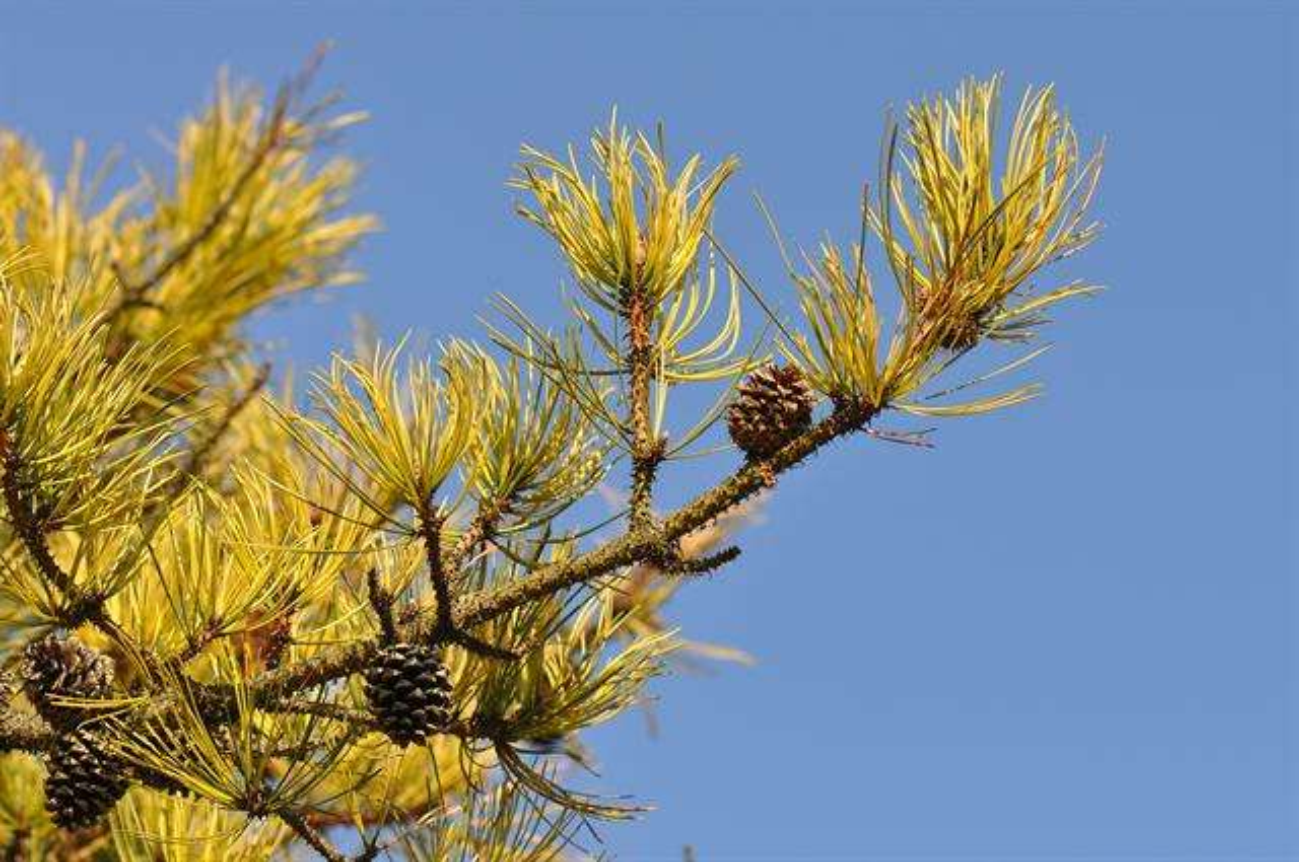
The longest visible dimension of the pine cone cluster at (76,745) is 0.09 metres.
From the pine cone cluster at (76,745) to the pine cone at (408,692) it is 0.17 metres.
To grasp the pine branch at (579,566), the gripper must open about 0.01 metres.
A grasp on the pine cone at (408,692) requires a jaw opening of about 0.04 metres.
